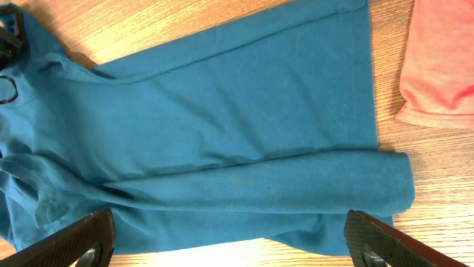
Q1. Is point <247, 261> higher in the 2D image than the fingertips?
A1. No.

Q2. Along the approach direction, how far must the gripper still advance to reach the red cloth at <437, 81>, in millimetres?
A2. ~180 mm.

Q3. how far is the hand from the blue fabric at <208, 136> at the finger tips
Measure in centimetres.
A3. ~25.4 cm.

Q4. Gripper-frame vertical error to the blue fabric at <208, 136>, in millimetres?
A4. 76 mm down.

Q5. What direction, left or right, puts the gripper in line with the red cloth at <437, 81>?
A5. Right.

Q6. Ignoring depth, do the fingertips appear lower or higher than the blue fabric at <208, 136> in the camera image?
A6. Lower.

